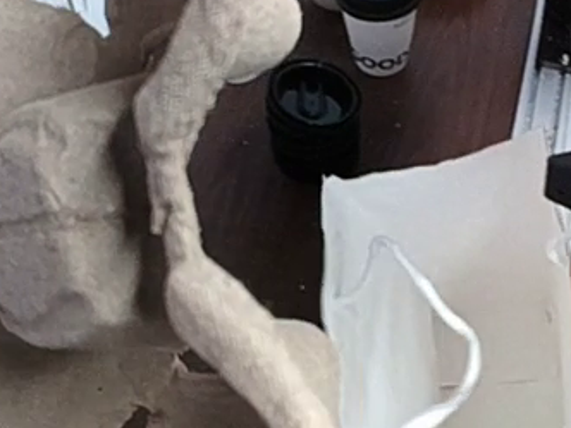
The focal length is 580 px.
* **the torn pulp cup carrier at pixel column 81, row 239 to the takeout coffee at pixel column 377, row 16 straight line:** 52.5 cm
* **the surface at column 105, row 301 to the surface at column 157, row 140 straight line:** 2.5 cm
* **the surface at column 427, row 0 to the surface at column 76, row 119 straight line:** 70.2 cm
* **the surface at column 2, row 172 to the surface at column 172, row 119 straight line:** 3.3 cm
